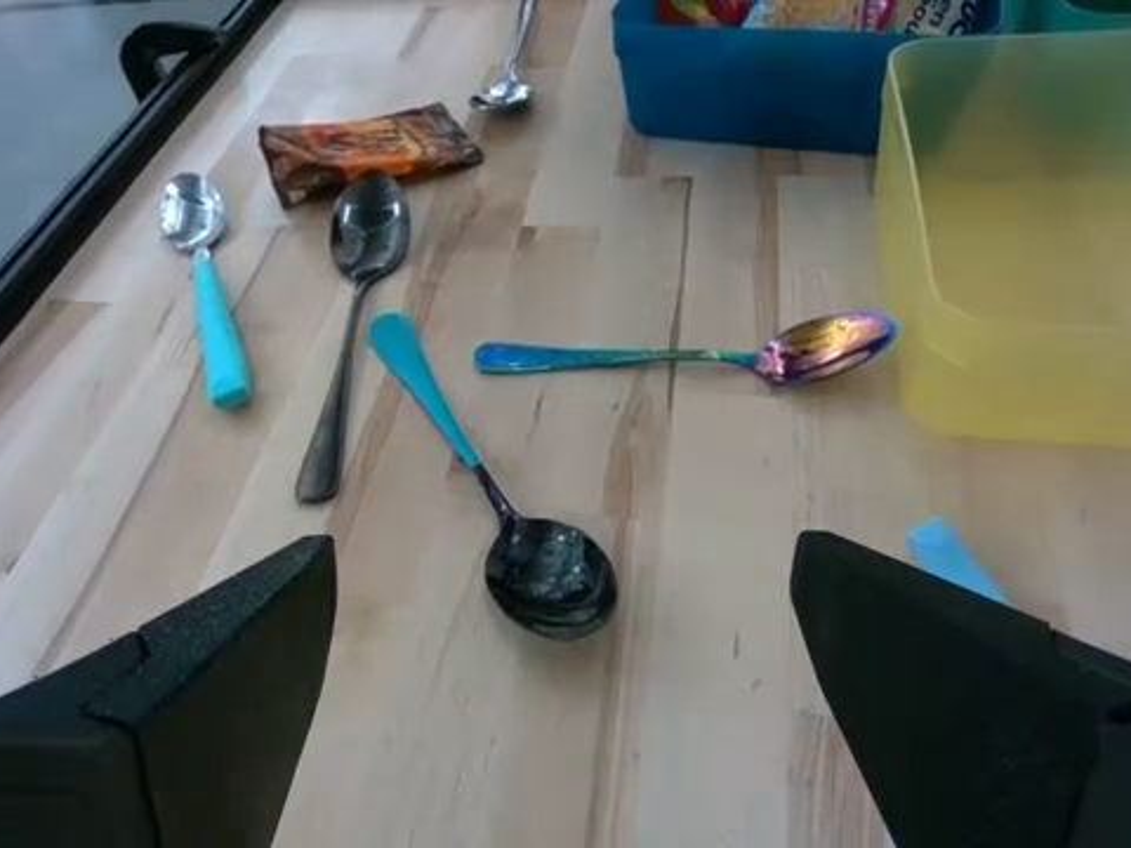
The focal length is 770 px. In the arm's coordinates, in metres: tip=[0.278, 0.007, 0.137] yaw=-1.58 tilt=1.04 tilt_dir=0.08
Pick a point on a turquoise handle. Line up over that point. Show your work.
Turquoise handle: at (392, 338)
Spot straight below the gripper: (608, 815)
Error right in the image: about -0.084 m
Error up in the image: about 0.211 m
Image right, in the arm's axes = (cos(yaw), sin(yaw)) = (cos(-1.58), sin(-1.58)) = (-0.009, -1.000)
Image up, in the arm's axes = (-sin(yaw), cos(yaw)) = (1.000, -0.009)
Move = error right * image right + error up * image up = -0.084 * (-0.009, -1.000) + 0.211 * (1.000, -0.009) = (0.212, 0.082) m
Goal = tip + move = (0.278, 0.007) + (0.212, 0.082) = (0.490, 0.089) m
Length of the move = sqrt(0.212^2 + 0.082^2) = 0.227 m
Lined up to begin with (within 0.02 m)? 0.227 >= 0.02, so no
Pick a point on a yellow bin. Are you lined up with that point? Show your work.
Yellow bin: at (1063, 149)
Spot straight below the gripper: (608, 815)
Error right in the image: about 0.249 m
Error up in the image: about 0.287 m
Image right, in the arm's axes = (cos(yaw), sin(yaw)) = (cos(-1.58), sin(-1.58)) = (-0.009, -1.000)
Image up, in the arm's axes = (-sin(yaw), cos(yaw)) = (1.000, -0.009)
Move = error right * image right + error up * image up = 0.249 * (-0.009, -1.000) + 0.287 * (1.000, -0.009) = (0.285, -0.252) m
Goal = tip + move = (0.278, 0.007) + (0.285, -0.252) = (0.563, -0.245) m
Length of the move = sqrt(0.285^2 + (-0.252)^2) = 0.380 m
Lined up (within 0.02 m)? 0.380 >= 0.02, so no
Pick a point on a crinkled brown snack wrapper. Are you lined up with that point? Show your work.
Crinkled brown snack wrapper: at (413, 142)
Spot straight below the gripper: (608, 815)
Error right in the image: about -0.083 m
Error up in the image: about 0.372 m
Image right, in the arm's axes = (cos(yaw), sin(yaw)) = (cos(-1.58), sin(-1.58)) = (-0.009, -1.000)
Image up, in the arm's axes = (-sin(yaw), cos(yaw)) = (1.000, -0.009)
Move = error right * image right + error up * image up = -0.083 * (-0.009, -1.000) + 0.372 * (1.000, -0.009) = (0.373, 0.080) m
Goal = tip + move = (0.278, 0.007) + (0.373, 0.080) = (0.651, 0.087) m
Length of the move = sqrt(0.373^2 + 0.080^2) = 0.381 m
Lined up (within 0.02 m)? 0.381 >= 0.02, so no
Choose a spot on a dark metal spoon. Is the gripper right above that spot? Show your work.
Dark metal spoon: at (373, 215)
Spot straight below the gripper: (608, 815)
Error right in the image: about -0.095 m
Error up in the image: about 0.283 m
Image right, in the arm's axes = (cos(yaw), sin(yaw)) = (cos(-1.58), sin(-1.58)) = (-0.009, -1.000)
Image up, in the arm's axes = (-sin(yaw), cos(yaw)) = (1.000, -0.009)
Move = error right * image right + error up * image up = -0.095 * (-0.009, -1.000) + 0.283 * (1.000, -0.009) = (0.284, 0.092) m
Goal = tip + move = (0.278, 0.007) + (0.284, 0.092) = (0.562, 0.099) m
Length of the move = sqrt(0.284^2 + 0.092^2) = 0.299 m
Lined up (within 0.02 m)? 0.299 >= 0.02, so no
